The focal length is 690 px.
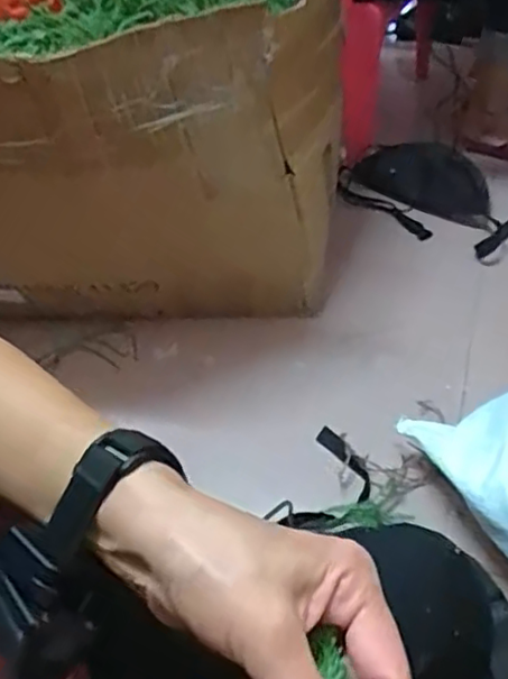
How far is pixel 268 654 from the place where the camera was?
246 mm

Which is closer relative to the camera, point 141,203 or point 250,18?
point 250,18

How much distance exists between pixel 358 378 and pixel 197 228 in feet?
1.104

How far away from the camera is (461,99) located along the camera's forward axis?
1.408m

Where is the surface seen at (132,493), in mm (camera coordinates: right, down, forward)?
(-49, 62, 293)

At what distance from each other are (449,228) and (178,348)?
1.846 feet

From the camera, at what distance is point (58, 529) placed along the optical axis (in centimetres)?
31.3

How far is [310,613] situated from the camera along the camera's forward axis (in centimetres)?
27.0

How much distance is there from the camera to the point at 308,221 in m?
1.035

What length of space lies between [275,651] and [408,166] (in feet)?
3.992

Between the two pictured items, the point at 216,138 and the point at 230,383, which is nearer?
the point at 216,138

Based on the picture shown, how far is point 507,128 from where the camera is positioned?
1388 mm

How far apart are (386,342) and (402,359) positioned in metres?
0.041

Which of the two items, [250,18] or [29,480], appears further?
[250,18]

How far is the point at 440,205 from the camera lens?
4.356ft

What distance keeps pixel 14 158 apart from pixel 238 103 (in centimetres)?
27.8

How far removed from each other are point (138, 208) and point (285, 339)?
1.124 ft

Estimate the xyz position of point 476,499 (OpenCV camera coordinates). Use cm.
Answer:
(25.1, 18.0, 76.9)

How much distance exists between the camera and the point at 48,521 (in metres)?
0.319

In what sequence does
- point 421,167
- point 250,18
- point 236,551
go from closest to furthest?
point 236,551, point 250,18, point 421,167

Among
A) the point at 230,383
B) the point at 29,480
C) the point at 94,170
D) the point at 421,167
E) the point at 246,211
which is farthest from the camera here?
the point at 421,167

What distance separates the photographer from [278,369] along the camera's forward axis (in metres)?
1.099

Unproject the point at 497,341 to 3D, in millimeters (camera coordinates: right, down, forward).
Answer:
(386, 4, 1061)
